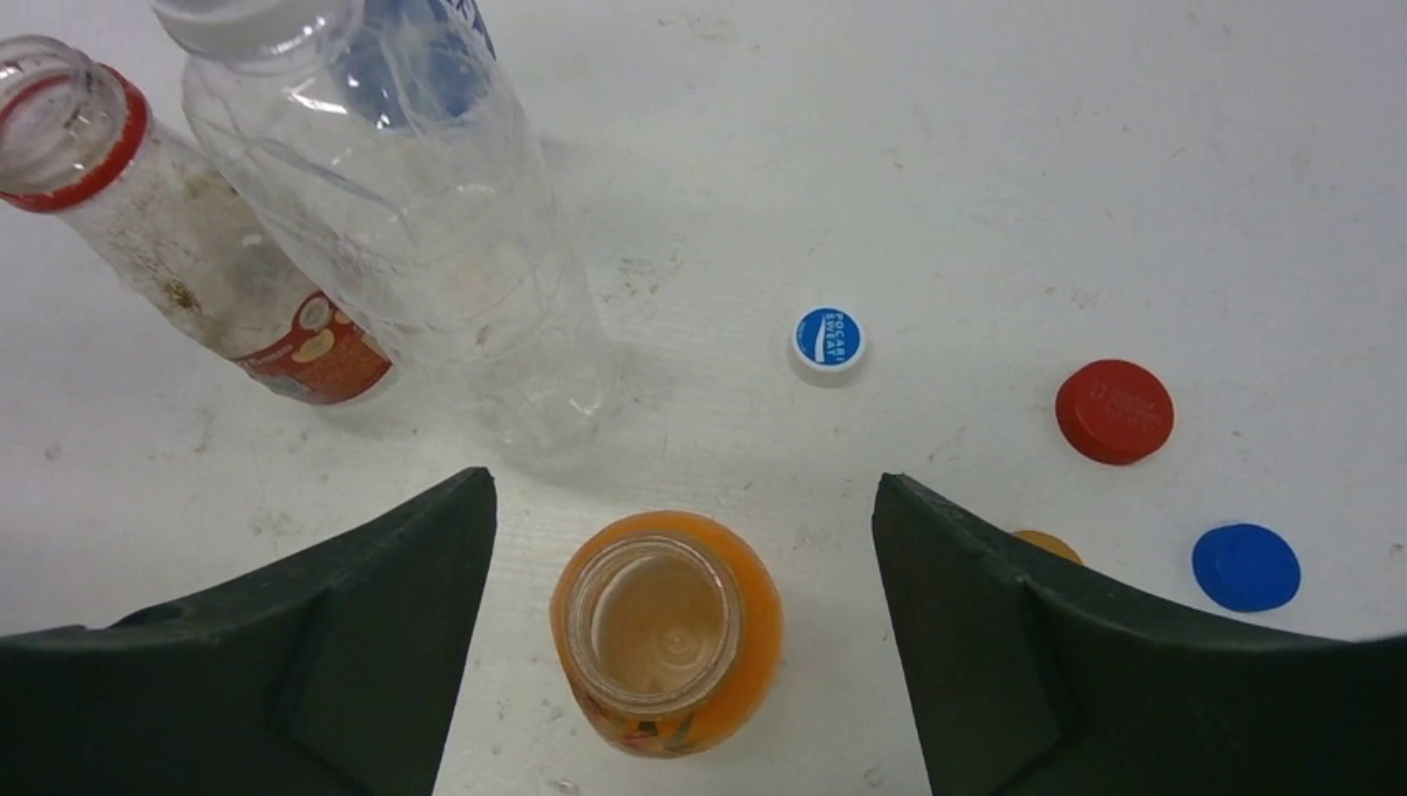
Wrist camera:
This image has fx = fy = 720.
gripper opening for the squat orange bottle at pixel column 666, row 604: 5.2 cm.
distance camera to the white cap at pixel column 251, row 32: 11.2 cm.
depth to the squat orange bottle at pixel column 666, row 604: 16.1 cm.
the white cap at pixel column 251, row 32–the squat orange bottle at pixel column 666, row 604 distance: 13.1 cm.
